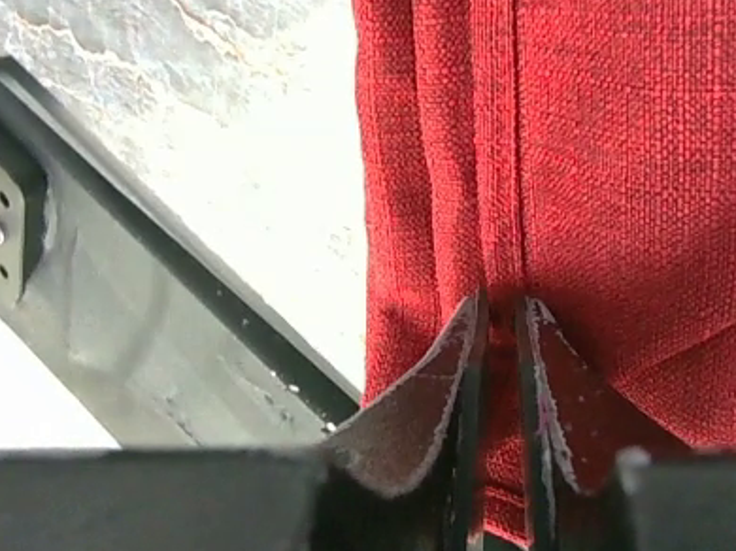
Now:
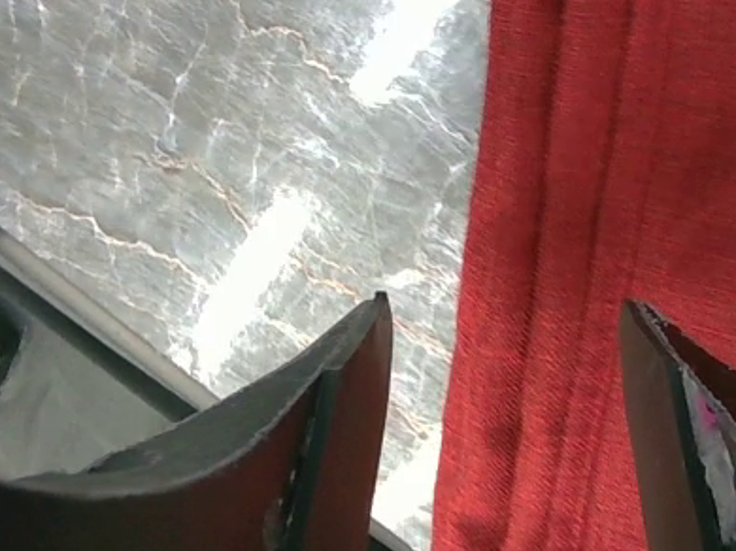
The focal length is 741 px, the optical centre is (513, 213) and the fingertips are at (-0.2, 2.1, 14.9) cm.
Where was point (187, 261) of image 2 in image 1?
[145, 66]
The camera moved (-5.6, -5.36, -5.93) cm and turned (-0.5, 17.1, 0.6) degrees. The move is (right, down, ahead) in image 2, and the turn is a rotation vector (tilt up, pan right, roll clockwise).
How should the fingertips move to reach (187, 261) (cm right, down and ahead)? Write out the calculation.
Match in image 1: (145, 66)
Lens distortion: small
With the camera's turn undone = (145, 66) rotated by (0.5, -17.1, -0.6) degrees = (-194, 30)
Shift in x = -194 - 187 = -381 px
Pixels from centre = -194 - 513 = -707 px
Depth = (focal length * move right - pixels from centre * move ahead) / shift = (741 * (-5.6) - (-707) * (-5.93)) / (-381) = (-4149.6 - 4192.51) / (-381) = -8342.11 / (-381) = 21.9 cm
Right of the camera = (x - centre x) * depth / focal length = (187 - 513) * 21.9 / 741 = -9.6 cm
Down from the camera = (y - centre y) * depth / focal length = (261 - 213) * 21.9 / 741 = 1.4 cm
Offset = (right, down, depth) - fingertips = (-9.6, 1.4, 21.9) - (-0.2, 2.1, 14.9) = (-9.4, -0.7, 7.0) cm
Would the fingertips close on that exact spot? no
